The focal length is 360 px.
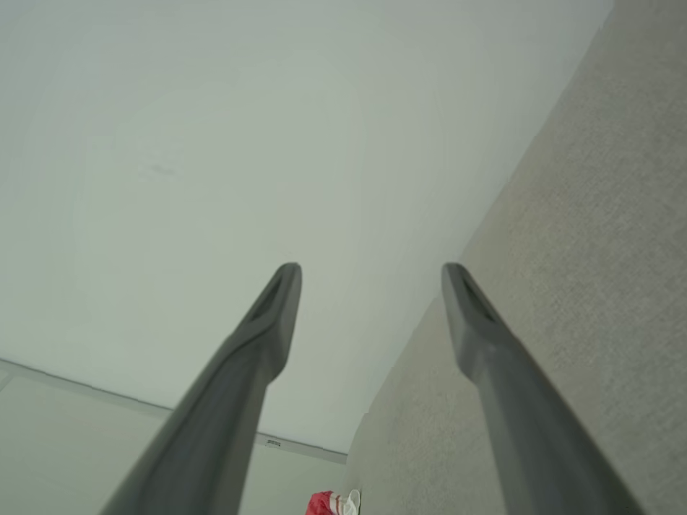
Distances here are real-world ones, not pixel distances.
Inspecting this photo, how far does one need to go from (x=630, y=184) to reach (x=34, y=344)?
1.369 meters

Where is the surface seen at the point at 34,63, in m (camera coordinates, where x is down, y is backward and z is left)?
(-0.319, -0.580, 0.509)

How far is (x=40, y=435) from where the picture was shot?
2.879 feet

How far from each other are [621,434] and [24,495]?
1.158 metres

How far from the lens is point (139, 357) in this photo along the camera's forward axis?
3.241 ft

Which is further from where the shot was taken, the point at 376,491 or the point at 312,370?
the point at 312,370

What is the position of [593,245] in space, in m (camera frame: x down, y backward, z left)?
(-0.008, -0.219, -0.165)

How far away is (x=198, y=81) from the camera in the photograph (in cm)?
56.2

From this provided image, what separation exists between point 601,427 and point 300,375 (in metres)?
0.827

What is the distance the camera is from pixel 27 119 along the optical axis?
636 mm

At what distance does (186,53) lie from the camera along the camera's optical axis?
54.2 cm

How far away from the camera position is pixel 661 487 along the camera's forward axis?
0.452 feet

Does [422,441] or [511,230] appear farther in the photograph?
[422,441]

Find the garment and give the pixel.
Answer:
[329, 503]

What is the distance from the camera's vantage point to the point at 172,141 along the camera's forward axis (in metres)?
0.621

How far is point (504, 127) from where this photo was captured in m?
0.519

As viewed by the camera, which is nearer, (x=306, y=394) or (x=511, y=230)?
(x=511, y=230)

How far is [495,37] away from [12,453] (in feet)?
4.334
